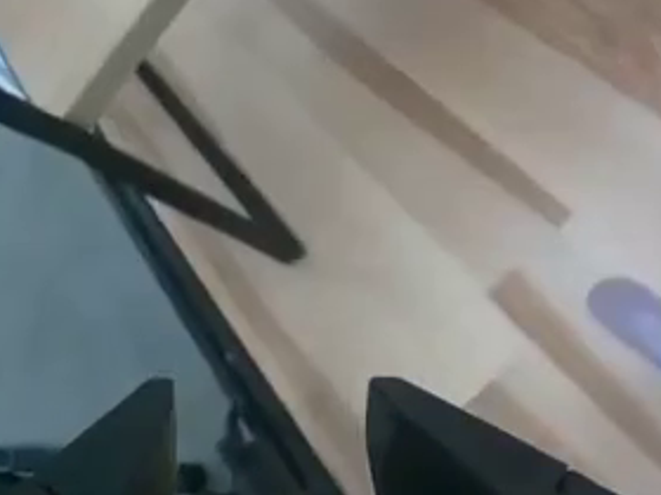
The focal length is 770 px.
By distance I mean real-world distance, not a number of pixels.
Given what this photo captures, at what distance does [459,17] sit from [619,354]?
16.4 centimetres

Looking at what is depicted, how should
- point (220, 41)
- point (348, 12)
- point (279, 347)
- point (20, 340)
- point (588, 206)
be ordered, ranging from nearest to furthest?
point (588, 206) < point (279, 347) < point (348, 12) < point (220, 41) < point (20, 340)

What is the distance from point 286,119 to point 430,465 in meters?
0.323

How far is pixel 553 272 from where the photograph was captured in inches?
11.90

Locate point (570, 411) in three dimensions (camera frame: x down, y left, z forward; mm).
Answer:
(58, -82, 285)

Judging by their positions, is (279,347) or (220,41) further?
(220,41)

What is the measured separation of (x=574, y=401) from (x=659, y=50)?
133 millimetres

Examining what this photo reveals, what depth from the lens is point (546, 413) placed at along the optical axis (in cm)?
28.9

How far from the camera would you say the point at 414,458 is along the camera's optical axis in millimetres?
90

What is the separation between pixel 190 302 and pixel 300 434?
0.321 feet

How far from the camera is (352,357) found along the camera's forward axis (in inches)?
13.19

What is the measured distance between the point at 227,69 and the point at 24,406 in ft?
4.179

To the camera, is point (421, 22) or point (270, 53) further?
point (270, 53)

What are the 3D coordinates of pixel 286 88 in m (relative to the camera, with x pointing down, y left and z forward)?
(-0.082, 0.024, 0.400)

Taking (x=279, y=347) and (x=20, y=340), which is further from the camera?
(x=20, y=340)

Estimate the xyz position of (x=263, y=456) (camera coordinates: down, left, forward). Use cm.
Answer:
(8.9, 2.9, 32.5)

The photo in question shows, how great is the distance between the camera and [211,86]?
1.417ft

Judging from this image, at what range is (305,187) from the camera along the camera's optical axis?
0.376 m

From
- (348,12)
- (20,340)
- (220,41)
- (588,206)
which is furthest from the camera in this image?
(20,340)

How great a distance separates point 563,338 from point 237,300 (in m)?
0.154

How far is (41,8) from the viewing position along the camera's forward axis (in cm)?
27.5

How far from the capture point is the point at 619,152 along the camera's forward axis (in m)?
0.304

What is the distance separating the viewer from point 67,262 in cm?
155.4
